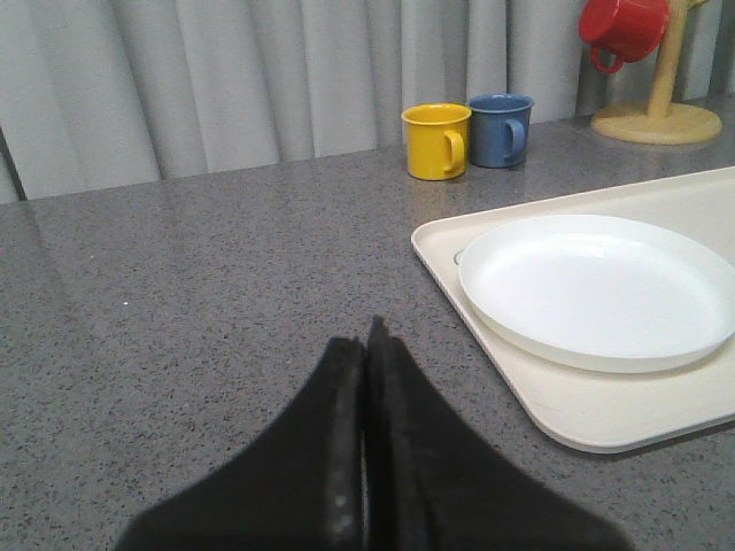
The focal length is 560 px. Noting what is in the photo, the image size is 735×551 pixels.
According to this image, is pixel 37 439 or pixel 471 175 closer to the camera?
pixel 37 439

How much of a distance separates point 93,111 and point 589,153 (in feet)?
1.877

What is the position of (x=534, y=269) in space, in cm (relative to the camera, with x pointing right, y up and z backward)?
(13.1, -1.5, -44.4)

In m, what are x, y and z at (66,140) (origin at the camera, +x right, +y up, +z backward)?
(-0.342, 0.124, -0.642)

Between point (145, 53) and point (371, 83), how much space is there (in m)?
0.265

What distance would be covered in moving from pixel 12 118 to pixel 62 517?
0.498m

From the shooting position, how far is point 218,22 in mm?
623

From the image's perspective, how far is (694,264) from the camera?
1.346 feet

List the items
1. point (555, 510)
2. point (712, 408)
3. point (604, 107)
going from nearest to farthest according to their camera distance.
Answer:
1. point (555, 510)
2. point (712, 408)
3. point (604, 107)

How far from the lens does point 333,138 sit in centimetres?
72.7

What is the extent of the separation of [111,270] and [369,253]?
22.7 centimetres

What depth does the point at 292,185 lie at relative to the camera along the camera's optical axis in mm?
651

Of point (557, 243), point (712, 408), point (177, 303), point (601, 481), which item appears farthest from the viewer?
point (557, 243)

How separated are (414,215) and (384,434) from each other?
47.3 cm

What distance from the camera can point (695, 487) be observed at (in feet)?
0.878

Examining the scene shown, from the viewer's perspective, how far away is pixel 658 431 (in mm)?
288

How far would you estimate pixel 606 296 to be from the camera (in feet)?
1.325

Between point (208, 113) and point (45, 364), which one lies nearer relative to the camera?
point (45, 364)

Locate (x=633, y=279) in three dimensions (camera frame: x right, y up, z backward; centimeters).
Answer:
(19.6, -2.2, -42.0)

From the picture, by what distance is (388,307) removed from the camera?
0.418m

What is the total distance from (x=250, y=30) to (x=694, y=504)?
0.598 meters

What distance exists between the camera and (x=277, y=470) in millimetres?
69

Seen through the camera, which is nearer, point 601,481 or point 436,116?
point 601,481
